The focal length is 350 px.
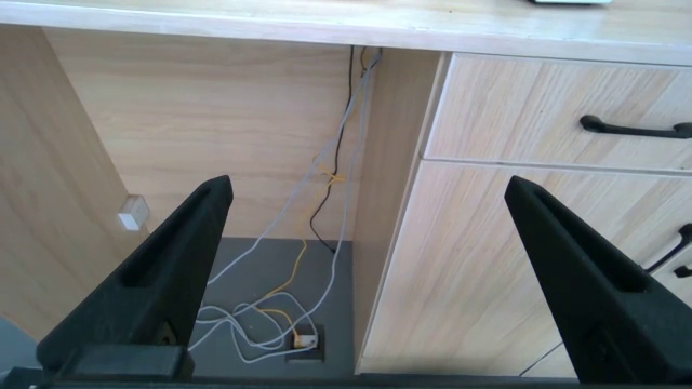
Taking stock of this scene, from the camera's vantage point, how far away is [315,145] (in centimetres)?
106.5

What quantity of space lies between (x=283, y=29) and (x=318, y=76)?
601 millimetres

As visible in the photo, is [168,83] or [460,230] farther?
[168,83]

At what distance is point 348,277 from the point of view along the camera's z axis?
1.287 m

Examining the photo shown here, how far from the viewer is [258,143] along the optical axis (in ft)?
3.489

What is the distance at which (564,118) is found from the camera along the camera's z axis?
397 mm

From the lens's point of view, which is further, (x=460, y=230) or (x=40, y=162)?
(x=40, y=162)

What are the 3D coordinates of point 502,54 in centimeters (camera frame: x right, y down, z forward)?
(14.7, -14.2, 34.7)

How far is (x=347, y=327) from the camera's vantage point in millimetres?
1180

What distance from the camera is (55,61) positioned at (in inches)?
35.12

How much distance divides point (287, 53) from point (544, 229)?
0.864 meters

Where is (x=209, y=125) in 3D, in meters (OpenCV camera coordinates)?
(-0.374, -0.220, 1.025)

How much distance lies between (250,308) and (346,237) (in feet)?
1.356

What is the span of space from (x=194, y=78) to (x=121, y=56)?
0.166m

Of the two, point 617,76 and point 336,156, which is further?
point 336,156

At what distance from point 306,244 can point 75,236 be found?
2.247 ft

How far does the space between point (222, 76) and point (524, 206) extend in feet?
3.044

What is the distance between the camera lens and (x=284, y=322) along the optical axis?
1183 millimetres

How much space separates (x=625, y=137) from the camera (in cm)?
41.5

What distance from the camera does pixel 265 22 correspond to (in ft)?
1.078

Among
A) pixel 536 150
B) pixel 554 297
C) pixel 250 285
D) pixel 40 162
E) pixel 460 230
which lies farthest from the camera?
pixel 250 285

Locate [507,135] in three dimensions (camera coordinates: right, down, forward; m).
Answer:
(0.182, -0.078, 0.414)

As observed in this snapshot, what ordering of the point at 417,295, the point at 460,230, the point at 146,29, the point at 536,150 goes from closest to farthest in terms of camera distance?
the point at 146,29 → the point at 536,150 → the point at 460,230 → the point at 417,295
